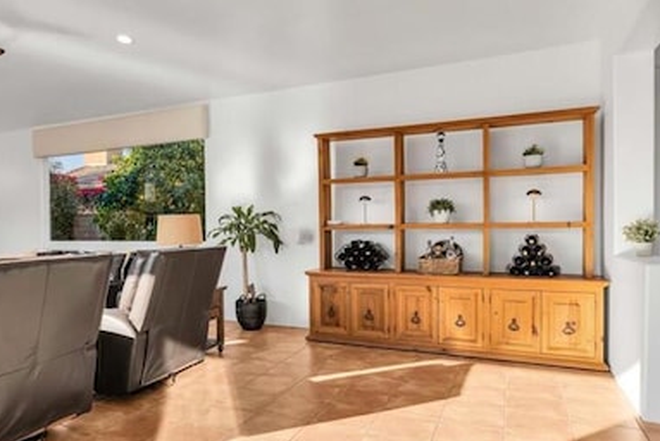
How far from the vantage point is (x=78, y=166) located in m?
6.73

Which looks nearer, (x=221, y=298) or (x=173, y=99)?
(x=221, y=298)

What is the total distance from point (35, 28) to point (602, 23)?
452 cm

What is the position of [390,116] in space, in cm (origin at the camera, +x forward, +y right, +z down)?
(525, 55, -100)

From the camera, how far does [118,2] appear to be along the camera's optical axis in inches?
151

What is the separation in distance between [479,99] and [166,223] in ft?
10.1

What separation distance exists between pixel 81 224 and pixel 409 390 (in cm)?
513

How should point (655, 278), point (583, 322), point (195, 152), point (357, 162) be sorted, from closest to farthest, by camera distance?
point (655, 278), point (583, 322), point (357, 162), point (195, 152)

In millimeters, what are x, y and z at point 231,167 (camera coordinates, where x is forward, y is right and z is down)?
(5858, -1129, -590)

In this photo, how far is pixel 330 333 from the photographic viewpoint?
4918 millimetres

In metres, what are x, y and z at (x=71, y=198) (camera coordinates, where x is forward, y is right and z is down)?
(6.80, -3.54, -0.30)

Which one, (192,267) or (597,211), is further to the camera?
(597,211)

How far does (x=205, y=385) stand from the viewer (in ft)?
11.8

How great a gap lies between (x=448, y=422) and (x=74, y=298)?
2.17 meters

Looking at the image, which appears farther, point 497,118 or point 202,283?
point 497,118

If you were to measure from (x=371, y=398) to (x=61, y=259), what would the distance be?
210 centimetres

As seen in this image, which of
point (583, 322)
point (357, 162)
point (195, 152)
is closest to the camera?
point (583, 322)

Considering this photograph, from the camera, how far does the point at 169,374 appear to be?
3.56 meters

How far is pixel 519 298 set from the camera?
14.2ft

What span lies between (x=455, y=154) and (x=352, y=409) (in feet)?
8.92

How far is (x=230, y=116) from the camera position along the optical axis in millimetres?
5839

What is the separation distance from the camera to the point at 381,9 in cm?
399

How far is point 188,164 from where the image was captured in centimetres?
615
